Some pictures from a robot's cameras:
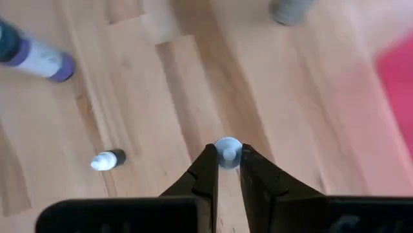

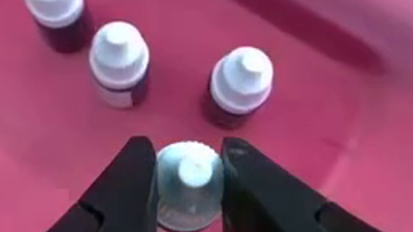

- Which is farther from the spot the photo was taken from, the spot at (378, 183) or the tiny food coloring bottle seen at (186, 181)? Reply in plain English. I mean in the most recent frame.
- My answer is the spot at (378, 183).
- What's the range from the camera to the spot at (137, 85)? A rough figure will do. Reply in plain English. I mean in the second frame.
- Approximately 16 cm.
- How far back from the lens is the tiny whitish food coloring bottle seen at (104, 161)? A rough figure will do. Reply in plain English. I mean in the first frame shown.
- The depth is 19 cm.
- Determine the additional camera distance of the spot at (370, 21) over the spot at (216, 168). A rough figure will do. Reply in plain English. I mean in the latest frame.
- Looks like 6 cm.
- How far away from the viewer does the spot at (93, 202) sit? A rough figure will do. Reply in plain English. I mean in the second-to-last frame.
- Somewhere near 4 cm.
